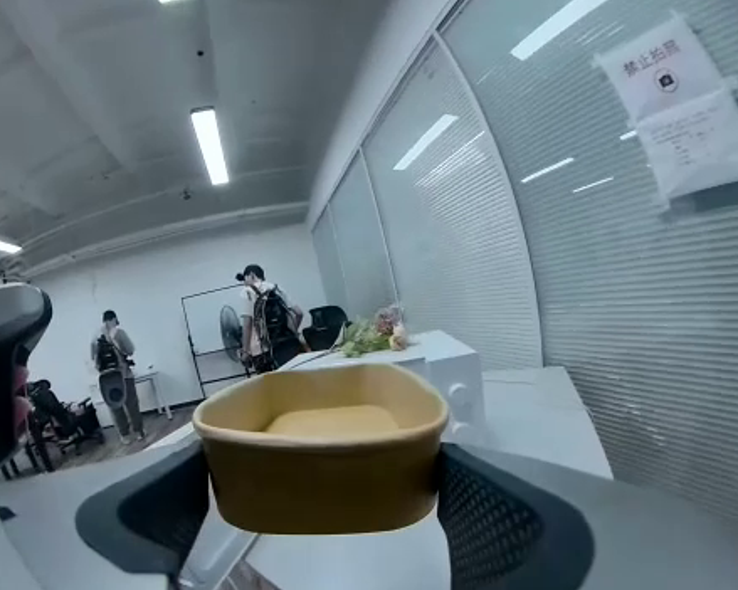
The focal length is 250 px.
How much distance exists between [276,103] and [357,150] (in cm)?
170.3

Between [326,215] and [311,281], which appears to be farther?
[311,281]

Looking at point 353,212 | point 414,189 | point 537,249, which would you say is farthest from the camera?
point 353,212

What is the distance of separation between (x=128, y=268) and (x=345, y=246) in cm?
412.0

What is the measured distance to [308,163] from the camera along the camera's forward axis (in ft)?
12.01

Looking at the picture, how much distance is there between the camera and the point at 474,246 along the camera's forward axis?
1375 millimetres

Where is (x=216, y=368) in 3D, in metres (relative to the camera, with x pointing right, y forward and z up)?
(-2.710, 3.861, -1.293)

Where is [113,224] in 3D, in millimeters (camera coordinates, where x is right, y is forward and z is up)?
(-4619, 3258, 1517)

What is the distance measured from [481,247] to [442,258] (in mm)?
324

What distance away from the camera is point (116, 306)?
3.31 m

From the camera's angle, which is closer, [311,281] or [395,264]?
[395,264]

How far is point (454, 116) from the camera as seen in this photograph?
4.056 ft

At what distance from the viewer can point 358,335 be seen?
667 millimetres

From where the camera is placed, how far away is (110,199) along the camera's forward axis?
10.180 ft

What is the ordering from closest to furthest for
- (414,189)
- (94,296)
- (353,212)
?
(414,189) < (353,212) < (94,296)

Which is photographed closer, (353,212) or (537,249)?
(537,249)

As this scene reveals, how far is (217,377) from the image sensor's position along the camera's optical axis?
12.662 feet

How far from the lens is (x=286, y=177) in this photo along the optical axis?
4.42m

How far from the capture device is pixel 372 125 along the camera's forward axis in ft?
6.27

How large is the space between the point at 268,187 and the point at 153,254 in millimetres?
2496

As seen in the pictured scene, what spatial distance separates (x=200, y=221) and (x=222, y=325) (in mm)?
1752

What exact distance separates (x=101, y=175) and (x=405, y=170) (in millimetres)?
4636

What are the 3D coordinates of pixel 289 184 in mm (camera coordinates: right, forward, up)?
(-1420, 4511, 2132)
